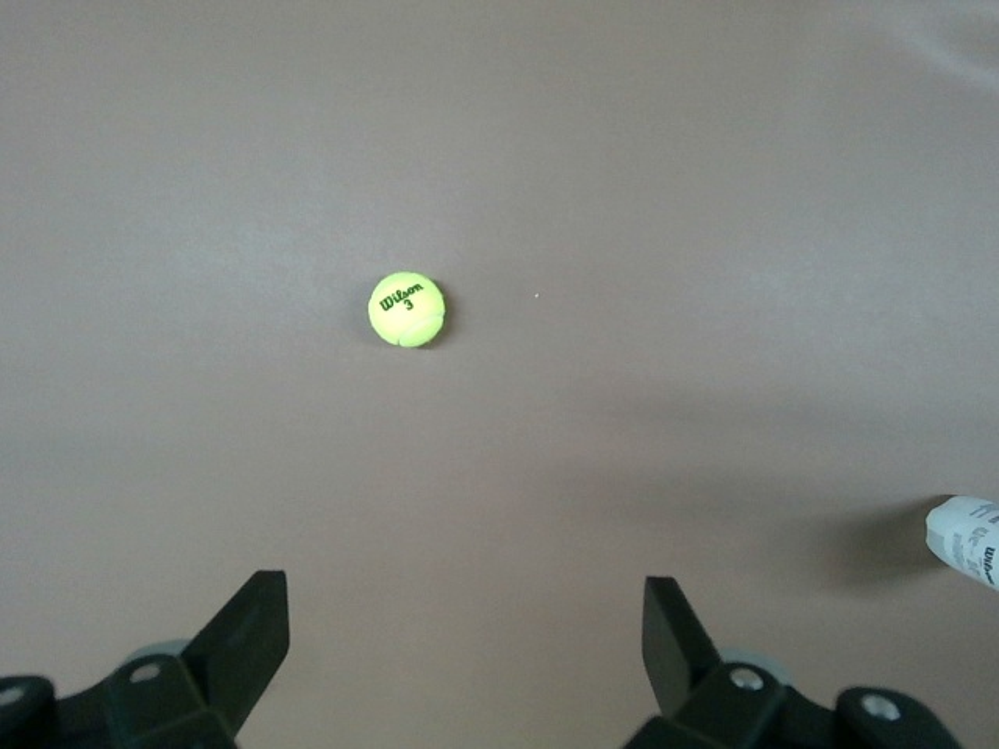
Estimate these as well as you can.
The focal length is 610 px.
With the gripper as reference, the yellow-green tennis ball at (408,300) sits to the left.
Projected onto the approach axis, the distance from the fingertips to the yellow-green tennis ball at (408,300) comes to 37.6 cm.
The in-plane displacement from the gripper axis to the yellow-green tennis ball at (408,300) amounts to 7.4 cm left and 10.0 cm up.
